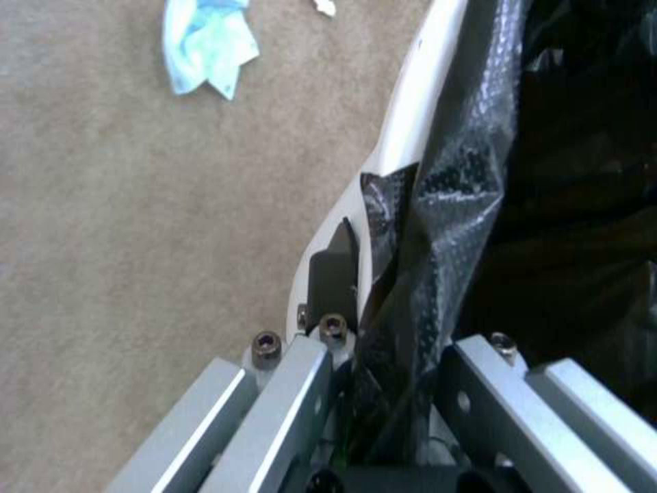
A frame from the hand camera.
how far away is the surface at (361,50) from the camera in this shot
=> 51.9 centimetres.
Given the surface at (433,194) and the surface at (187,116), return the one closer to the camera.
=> The surface at (433,194).
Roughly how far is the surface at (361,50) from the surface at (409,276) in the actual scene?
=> 49.4 centimetres.
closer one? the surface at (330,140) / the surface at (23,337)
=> The surface at (23,337).
